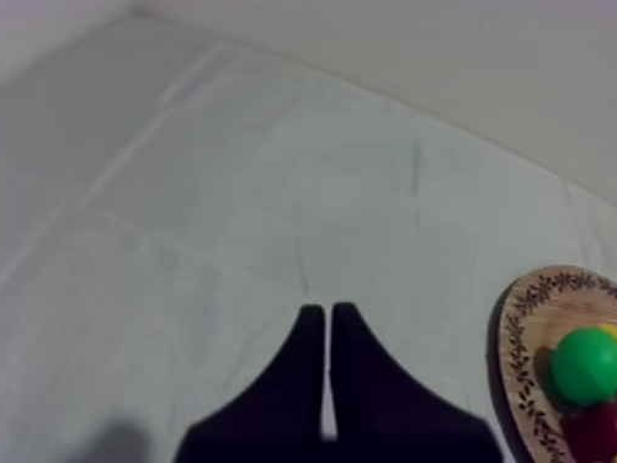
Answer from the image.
Q: Does the camera see pixel (435, 158) from a shorter distance than pixel (155, 367)? Reply YES or NO.
A: NO
Q: From where this photo was taken, how far away is pixel (572, 123)?
A: 594 mm
Q: For the log: distance between pixel (538, 76) and pixel (221, 58)?
A: 438 mm
Q: Give me the depth of pixel (407, 62).
A: 618 mm
